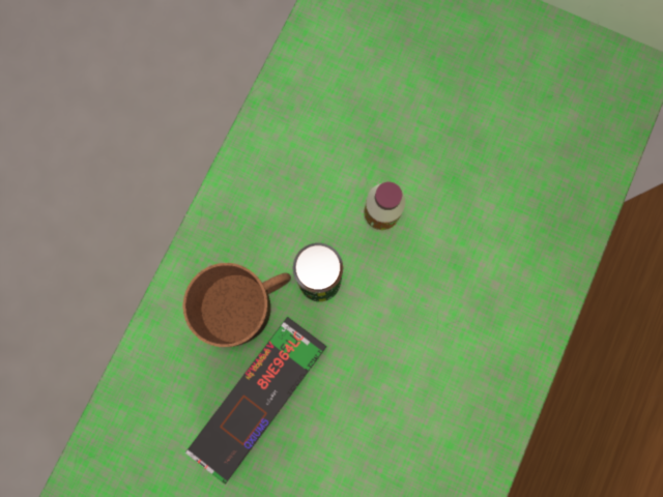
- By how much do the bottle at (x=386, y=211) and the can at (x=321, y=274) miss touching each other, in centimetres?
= 6.7
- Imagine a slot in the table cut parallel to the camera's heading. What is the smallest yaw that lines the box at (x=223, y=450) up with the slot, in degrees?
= 35
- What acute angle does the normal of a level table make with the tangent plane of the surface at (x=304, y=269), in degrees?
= 90
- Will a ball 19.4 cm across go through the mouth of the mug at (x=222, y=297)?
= no
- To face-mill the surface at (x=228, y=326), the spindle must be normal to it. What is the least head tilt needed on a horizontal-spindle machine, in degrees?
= 90
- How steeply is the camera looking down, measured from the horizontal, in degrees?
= 81
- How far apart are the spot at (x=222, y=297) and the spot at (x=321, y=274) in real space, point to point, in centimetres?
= 18.0
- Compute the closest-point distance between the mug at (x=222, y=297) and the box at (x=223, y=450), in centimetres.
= 1.8
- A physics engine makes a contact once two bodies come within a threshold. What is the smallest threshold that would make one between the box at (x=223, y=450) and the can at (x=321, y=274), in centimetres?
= 3.3
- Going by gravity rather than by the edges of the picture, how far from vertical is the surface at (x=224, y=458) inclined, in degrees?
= 90
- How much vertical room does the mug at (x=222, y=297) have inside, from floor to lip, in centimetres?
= 7.2
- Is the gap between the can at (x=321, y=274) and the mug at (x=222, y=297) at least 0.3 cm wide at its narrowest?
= yes
